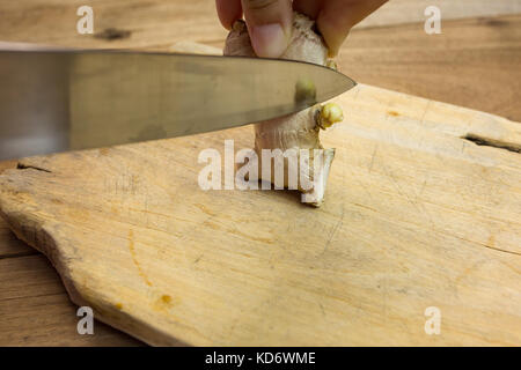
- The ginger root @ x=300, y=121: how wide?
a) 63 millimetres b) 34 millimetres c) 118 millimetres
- b)
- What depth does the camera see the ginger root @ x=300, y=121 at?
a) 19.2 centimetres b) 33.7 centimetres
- b)
